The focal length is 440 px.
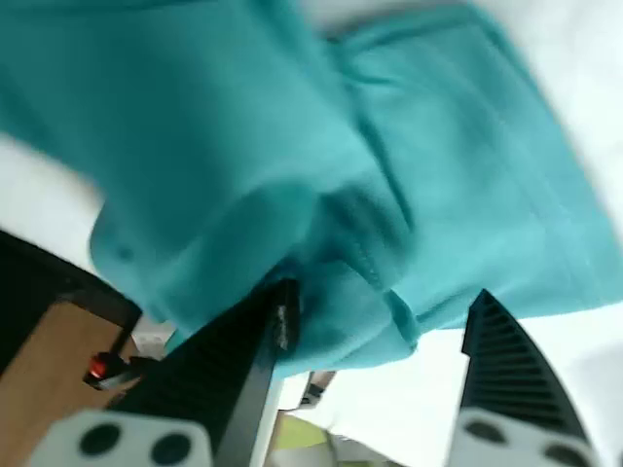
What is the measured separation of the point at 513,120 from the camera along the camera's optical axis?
108mm

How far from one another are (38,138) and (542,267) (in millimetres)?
172

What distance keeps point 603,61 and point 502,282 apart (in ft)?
0.279

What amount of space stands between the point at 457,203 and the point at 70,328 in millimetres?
229

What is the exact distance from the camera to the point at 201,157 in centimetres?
13.0

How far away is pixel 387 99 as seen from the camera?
0.361 feet

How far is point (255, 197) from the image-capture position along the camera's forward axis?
0.134 metres

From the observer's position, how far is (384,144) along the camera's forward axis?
4.77 inches

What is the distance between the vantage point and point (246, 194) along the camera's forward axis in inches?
5.28

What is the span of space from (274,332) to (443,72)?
7.8 cm

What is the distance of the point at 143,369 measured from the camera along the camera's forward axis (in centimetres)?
25.7

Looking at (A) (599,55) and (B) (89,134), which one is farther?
(B) (89,134)

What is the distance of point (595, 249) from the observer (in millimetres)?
137

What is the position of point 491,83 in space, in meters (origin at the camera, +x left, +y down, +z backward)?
(-0.039, -0.035, -0.101)

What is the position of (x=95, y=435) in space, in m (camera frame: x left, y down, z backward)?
(0.037, 0.033, -0.071)

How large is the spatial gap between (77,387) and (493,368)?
24.8 centimetres

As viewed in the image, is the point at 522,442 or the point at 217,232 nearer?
the point at 522,442

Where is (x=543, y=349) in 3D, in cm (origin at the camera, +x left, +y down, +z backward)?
(-9.4, 4.9, -18.7)

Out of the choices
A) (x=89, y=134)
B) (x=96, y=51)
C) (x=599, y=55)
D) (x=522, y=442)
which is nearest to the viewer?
(x=522, y=442)

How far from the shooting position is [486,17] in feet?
0.299

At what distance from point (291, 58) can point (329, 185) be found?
39 millimetres

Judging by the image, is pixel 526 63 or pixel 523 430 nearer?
pixel 523 430

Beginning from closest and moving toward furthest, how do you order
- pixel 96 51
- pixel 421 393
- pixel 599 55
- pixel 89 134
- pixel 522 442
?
pixel 522 442 < pixel 599 55 < pixel 96 51 < pixel 89 134 < pixel 421 393
